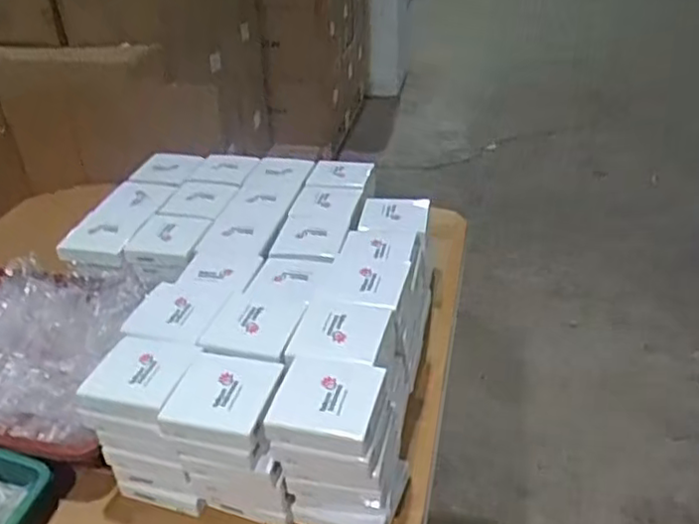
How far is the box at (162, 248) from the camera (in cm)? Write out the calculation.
Endpoints: (191, 217), (149, 281)
True span ≈ 9.7 cm
Span in the image = √((191 − 149)² + (281 − 217)²) = 77 px
Focal length ≈ 670 px
Distance from the camera = focal length × true span / span in the image = 670 × 9.7 / 77 = 84.4 cm
